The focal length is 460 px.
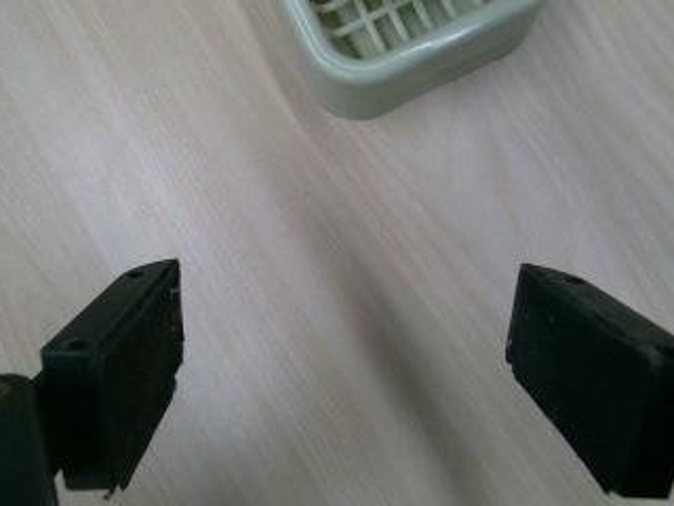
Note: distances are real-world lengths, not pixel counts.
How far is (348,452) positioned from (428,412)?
34 millimetres

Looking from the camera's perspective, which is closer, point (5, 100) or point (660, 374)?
point (660, 374)

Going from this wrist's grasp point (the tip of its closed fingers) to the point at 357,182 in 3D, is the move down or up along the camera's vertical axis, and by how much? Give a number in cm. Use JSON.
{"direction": "up", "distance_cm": 3.3}

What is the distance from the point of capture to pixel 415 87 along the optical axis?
0.525 feet

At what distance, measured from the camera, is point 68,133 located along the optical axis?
0.178m

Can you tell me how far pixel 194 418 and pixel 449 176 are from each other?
0.444ft

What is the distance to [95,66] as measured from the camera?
177 millimetres

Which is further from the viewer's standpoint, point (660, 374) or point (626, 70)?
point (626, 70)

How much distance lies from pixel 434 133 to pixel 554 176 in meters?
0.046

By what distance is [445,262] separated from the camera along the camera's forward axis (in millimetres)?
173

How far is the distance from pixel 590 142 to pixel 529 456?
0.382ft

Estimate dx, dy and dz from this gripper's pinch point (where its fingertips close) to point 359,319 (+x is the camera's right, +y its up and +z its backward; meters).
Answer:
(0.008, -0.019, -0.062)

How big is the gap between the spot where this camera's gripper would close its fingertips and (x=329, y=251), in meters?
0.062

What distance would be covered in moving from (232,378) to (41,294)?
0.087m

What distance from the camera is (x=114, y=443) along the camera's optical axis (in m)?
0.065

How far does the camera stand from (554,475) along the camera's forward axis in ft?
0.569

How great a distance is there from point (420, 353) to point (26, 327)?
6.27 inches

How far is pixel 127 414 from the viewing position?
69mm

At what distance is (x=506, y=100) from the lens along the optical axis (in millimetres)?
172

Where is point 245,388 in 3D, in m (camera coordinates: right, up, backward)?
(-0.036, -0.053, -0.176)

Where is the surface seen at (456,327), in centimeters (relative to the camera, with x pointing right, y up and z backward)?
(4.4, -2.8, -17.3)

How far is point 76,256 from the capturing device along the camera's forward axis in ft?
0.584

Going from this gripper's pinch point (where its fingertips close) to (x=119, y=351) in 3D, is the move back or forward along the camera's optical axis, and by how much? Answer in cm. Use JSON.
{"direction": "back", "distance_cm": 4.7}

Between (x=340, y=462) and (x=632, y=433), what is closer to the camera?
(x=632, y=433)

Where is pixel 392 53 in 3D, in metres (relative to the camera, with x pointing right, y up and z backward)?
(0.017, 0.060, -0.140)
